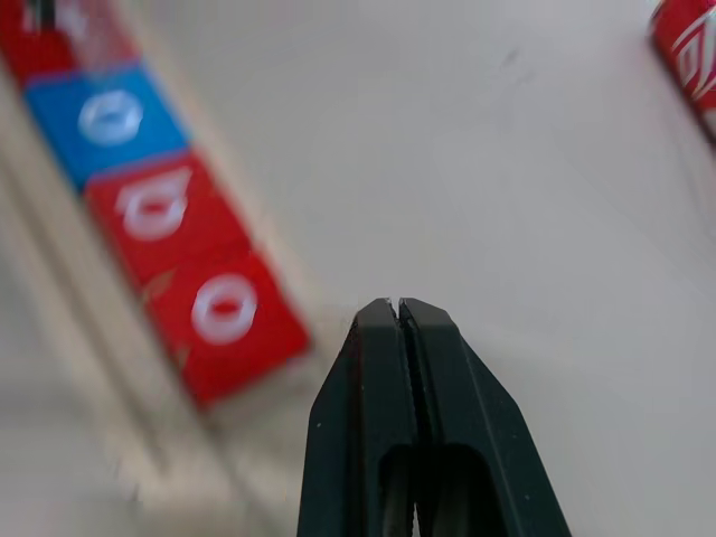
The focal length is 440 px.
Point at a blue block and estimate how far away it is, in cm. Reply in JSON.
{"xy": [105, 122], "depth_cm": 11.4}
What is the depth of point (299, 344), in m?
0.108
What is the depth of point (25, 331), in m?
0.095
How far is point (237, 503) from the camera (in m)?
0.091
